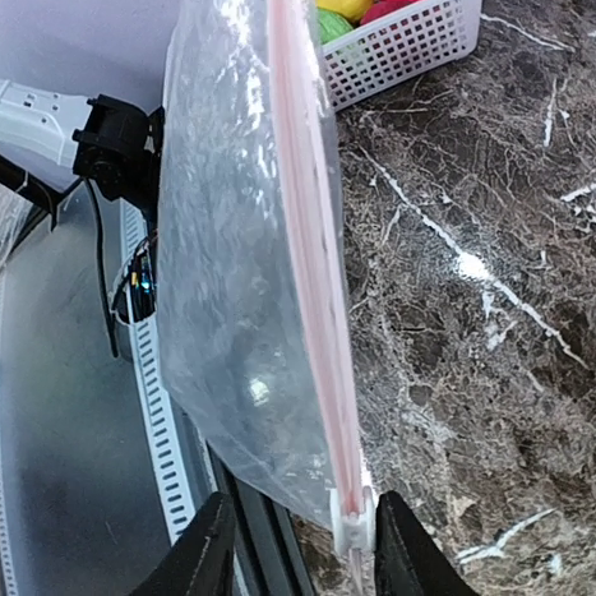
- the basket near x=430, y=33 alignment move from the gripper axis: 4 in to the right, 6 in up
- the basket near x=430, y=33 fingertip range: 16 in
